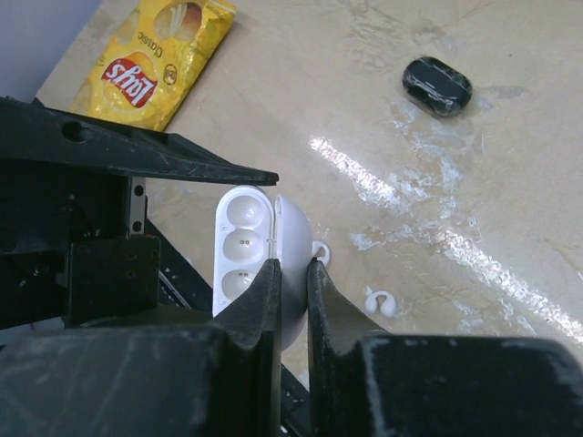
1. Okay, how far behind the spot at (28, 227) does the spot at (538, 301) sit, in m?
Around 0.138 meters, I think.
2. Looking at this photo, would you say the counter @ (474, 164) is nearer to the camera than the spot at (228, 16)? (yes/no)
yes
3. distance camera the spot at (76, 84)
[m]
Maybe 0.526 meters.
